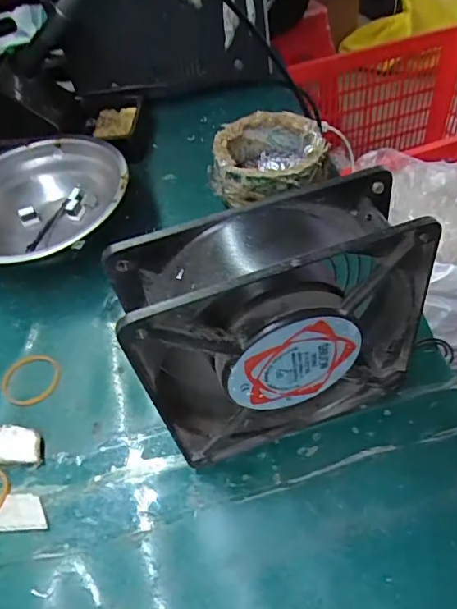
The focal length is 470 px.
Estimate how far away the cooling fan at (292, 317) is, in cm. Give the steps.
Edges: (116, 336), (439, 241)
Real size ≈ 15.1 cm
Apparent size = √((439 - 116)² + (336 - 241)²) = 337 px
Distance = focal length × real size / apparent size = 470 × 15.1 / 337 = 21.1 cm
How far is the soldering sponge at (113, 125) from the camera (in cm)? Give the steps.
Edges: (94, 125), (136, 121)
Real size ≈ 3.6 cm
Apparent size = √((136 - 94)² + (125 - 121)²) = 42 px
Distance = focal length × real size / apparent size = 470 × 3.6 / 42 = 40.3 cm
